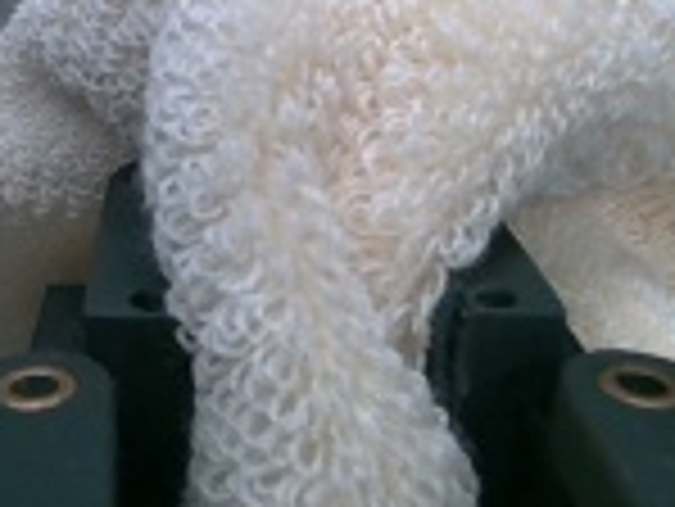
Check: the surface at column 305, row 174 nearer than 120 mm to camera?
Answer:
Yes
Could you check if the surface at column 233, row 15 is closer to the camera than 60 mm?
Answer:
No
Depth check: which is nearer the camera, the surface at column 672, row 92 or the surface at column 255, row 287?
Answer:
the surface at column 255, row 287
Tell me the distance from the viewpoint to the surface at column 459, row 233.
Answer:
Looks like 89 mm.
